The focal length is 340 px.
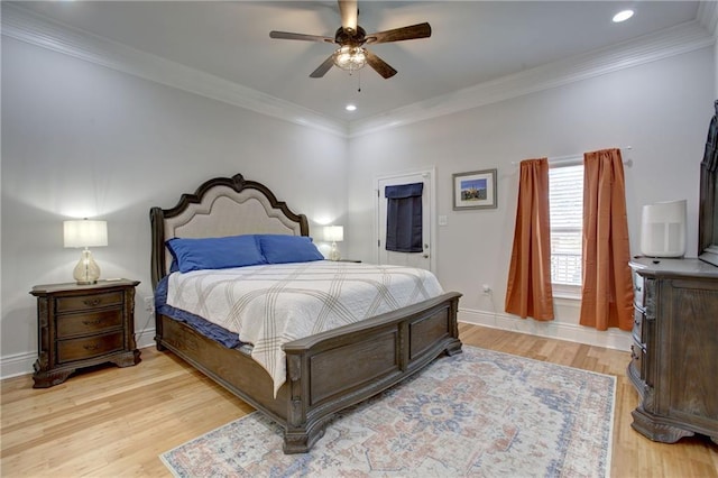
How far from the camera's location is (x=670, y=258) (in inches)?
103

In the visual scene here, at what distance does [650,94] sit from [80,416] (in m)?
5.21

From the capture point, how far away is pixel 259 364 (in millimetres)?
1961

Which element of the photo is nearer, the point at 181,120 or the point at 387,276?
the point at 387,276

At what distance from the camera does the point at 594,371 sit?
277 centimetres

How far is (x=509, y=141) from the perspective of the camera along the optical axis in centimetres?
398

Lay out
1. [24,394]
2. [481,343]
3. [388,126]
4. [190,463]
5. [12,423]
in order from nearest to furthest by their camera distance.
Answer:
1. [190,463]
2. [12,423]
3. [24,394]
4. [481,343]
5. [388,126]

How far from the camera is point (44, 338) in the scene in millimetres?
2578

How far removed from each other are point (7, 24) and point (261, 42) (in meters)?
1.95

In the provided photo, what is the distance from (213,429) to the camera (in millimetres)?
2000

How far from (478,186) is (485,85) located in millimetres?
1188

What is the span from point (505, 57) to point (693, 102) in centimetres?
165

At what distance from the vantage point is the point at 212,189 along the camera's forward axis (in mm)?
3893

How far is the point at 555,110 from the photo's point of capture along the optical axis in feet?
12.0

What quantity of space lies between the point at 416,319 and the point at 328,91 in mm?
3065

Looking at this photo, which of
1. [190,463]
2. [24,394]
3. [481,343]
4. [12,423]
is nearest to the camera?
[190,463]

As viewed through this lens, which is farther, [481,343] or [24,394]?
[481,343]

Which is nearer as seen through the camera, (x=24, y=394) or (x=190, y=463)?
(x=190, y=463)

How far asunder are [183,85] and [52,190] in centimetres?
165

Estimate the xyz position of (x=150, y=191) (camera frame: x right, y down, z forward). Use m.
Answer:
(-2.15, -0.49, 3.51)

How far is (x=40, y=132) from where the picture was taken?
2.87 meters

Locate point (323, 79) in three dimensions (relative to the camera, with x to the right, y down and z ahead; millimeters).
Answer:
(-406, -1836, 3902)

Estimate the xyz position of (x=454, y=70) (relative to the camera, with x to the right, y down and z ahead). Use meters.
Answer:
(1.04, -1.84, 3.69)
